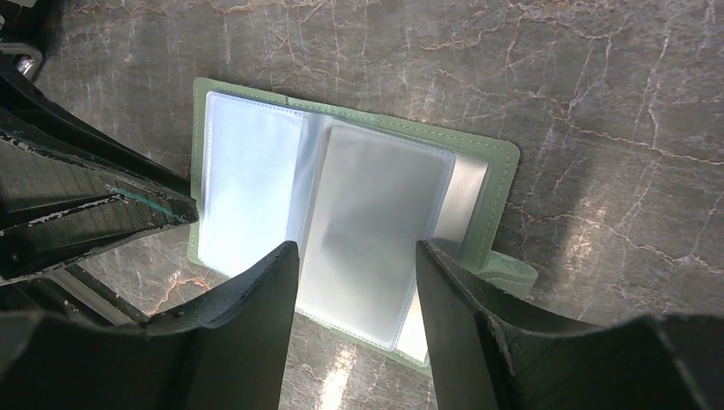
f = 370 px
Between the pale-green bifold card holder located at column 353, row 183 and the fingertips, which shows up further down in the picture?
the fingertips

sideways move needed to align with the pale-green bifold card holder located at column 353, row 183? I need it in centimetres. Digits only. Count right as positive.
-0.2

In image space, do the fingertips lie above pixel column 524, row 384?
yes

